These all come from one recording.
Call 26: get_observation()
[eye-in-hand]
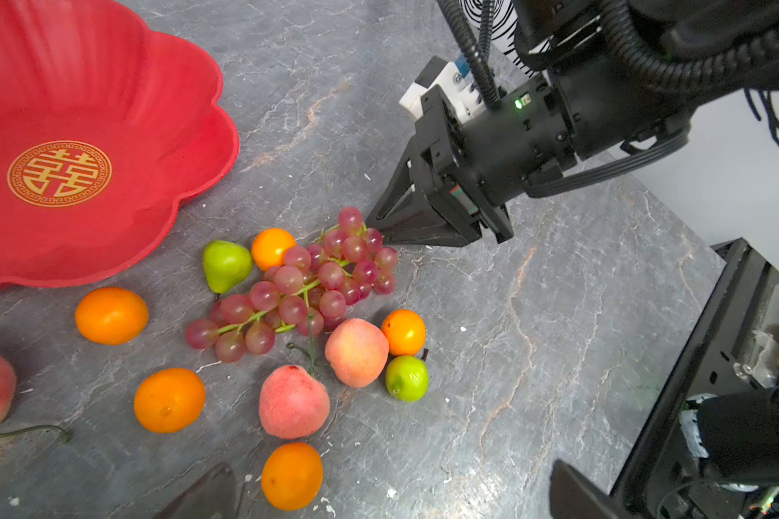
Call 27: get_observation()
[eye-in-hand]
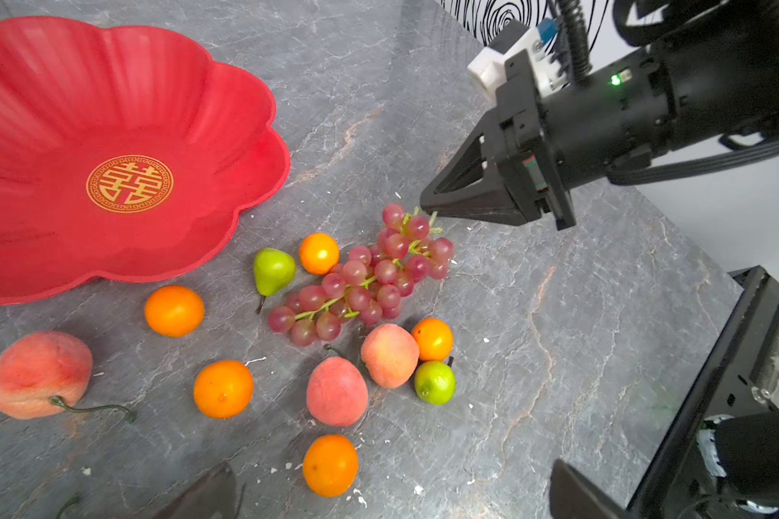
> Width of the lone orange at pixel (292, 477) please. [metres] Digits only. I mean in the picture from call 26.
0.032
